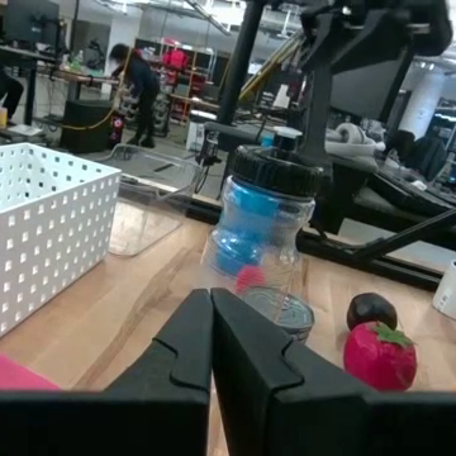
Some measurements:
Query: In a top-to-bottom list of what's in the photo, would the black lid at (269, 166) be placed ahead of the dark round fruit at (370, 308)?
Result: yes
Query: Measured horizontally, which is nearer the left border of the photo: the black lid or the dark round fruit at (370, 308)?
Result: the black lid
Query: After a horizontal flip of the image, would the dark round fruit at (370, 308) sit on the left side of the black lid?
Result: yes
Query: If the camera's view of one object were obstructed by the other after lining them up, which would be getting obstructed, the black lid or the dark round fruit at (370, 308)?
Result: the dark round fruit
